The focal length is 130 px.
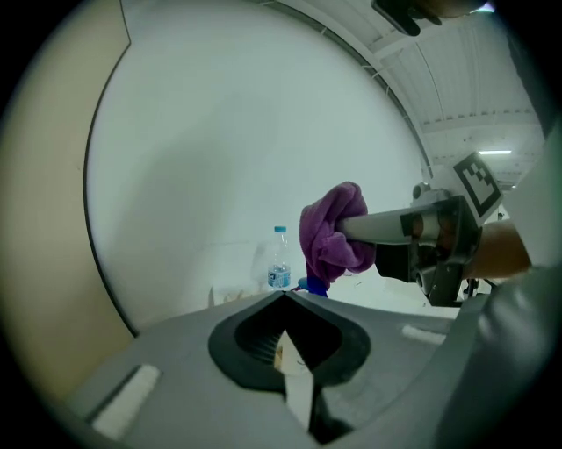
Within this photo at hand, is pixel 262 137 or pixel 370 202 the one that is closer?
pixel 262 137

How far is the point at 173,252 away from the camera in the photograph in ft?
0.93

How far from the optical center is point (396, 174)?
3.057 ft

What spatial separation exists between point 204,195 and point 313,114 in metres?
0.55

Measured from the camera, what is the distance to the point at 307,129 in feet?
1.49

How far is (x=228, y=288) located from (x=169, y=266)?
17.4 centimetres

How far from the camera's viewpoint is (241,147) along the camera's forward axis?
1.141ft

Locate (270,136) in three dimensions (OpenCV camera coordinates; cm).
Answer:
(-3.8, -29.1, 38.7)

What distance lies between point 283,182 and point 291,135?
188 mm

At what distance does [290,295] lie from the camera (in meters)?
0.10

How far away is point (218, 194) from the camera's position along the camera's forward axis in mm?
331

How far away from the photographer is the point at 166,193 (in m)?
0.27

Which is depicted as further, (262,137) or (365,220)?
(262,137)

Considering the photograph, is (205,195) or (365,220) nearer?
(365,220)

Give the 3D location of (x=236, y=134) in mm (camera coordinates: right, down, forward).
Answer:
(-135, -267, 337)

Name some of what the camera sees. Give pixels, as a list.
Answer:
- cloth [332,232]

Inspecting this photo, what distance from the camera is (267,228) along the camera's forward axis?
0.40m

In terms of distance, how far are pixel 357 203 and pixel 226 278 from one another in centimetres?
37.2
